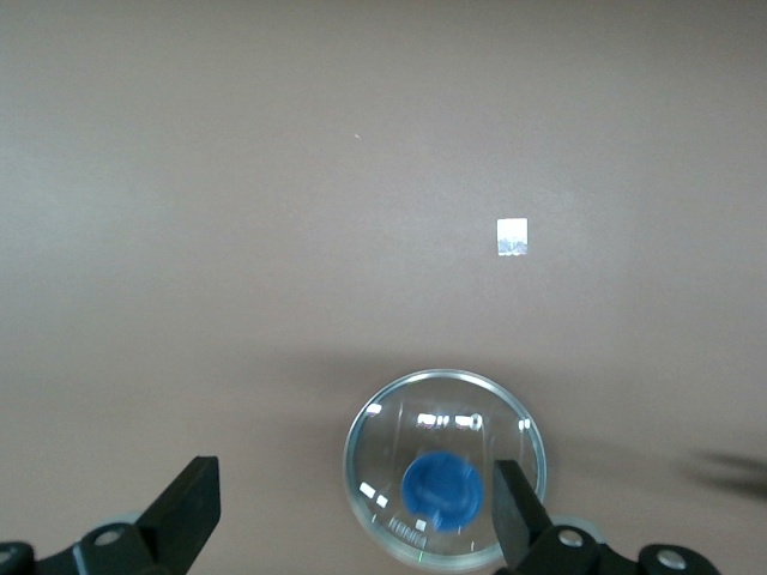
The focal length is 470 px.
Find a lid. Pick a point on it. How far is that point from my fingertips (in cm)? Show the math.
Where the fingertips would meet: pixel (358, 468), depth: about 16.4 cm
Lid: pixel (442, 466), depth: about 35.5 cm
Forward = object depth - fingertip depth = 35.5 - 16.4 = 19.1 cm
Right of the fingertips: about 5.3 cm
Down from the fingertips: about 7.1 cm
Total distance = sqrt(forward^2 + right^2 + down^2) = sqrt(19.1^2 + 5.3^2 + 7.1^2) = 21.1 cm
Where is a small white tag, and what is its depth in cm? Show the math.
Position in the image: (513, 236)
Edges: (512, 218), (512, 255)
Size in pixels = 255 - 218 = 37 px
Real size: about 3.1 cm
Distance = focal length * real size / size in pixels = 470 * 3.1 / 37 = 39.4 cm
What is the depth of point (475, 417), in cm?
39.9
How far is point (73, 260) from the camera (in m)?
0.444
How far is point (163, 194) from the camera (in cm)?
43.1
